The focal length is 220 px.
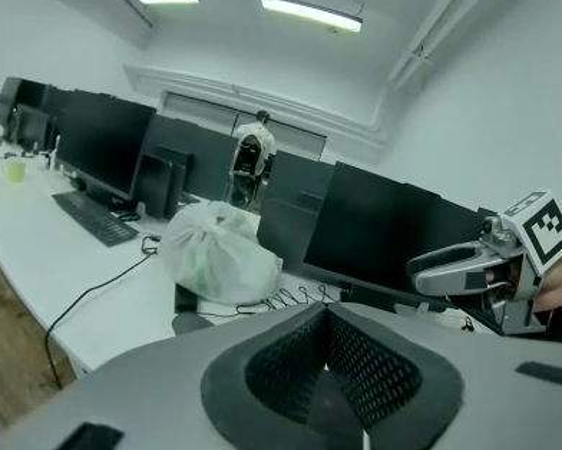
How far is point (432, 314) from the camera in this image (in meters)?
0.698

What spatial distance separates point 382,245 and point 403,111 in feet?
10.538

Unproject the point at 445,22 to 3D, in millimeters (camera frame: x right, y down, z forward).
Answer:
(1412, -1841, 1081)

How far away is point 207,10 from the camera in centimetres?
270.6

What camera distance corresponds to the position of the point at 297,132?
11.843ft

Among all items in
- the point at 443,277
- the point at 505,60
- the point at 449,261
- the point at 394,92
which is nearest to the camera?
the point at 443,277

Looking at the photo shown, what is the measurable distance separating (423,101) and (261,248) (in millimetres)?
2833

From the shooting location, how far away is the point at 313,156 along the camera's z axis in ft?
11.918

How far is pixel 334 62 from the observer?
2716 mm

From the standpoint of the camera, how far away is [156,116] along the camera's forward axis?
0.914m

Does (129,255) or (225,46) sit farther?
(225,46)

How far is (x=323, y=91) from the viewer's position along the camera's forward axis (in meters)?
2.877

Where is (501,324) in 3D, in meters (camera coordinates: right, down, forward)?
(0.245, 0.129, 0.164)

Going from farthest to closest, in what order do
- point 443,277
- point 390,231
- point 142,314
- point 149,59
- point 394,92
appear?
point 149,59 > point 394,92 > point 390,231 > point 142,314 > point 443,277

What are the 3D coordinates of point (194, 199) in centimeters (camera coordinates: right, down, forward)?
(-41.8, -11.3, 102.9)

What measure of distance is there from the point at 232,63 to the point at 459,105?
3444 mm

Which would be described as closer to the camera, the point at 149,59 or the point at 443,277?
the point at 443,277

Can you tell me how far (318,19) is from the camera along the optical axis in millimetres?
1733

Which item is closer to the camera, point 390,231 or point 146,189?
point 390,231

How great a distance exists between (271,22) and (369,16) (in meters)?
1.609

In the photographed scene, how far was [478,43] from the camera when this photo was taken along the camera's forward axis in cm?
100.1

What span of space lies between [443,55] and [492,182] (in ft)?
7.034

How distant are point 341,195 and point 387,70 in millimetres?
3356
